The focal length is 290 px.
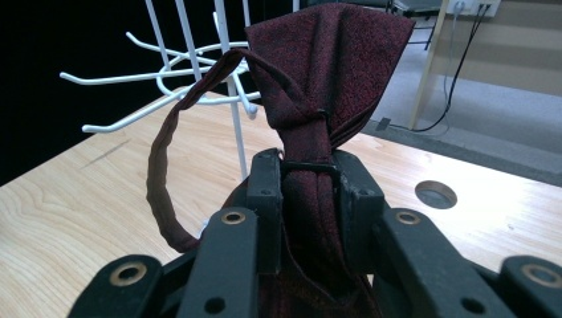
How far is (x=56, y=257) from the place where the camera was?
12.83 inches

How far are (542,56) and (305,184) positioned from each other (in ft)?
4.80

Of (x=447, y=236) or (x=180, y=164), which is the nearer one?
(x=447, y=236)

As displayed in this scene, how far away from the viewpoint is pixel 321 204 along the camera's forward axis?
0.09 metres

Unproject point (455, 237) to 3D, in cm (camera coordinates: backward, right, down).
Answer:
(-31.6, 19.3, 8.8)

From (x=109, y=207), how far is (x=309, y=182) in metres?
0.38

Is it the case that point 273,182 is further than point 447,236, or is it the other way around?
point 447,236

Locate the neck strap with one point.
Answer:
[158, 167]

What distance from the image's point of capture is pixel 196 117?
54.5 centimetres

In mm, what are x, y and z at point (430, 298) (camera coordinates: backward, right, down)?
(-47, 25, 23)

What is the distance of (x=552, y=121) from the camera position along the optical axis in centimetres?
151.8

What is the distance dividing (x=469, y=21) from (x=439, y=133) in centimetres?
57.0

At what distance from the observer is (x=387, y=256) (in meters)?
0.07

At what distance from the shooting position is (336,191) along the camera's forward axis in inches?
3.54

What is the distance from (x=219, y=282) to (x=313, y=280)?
4.3cm

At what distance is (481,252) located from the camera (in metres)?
0.30

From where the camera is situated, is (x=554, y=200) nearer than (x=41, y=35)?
Yes

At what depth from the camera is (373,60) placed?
0.09m
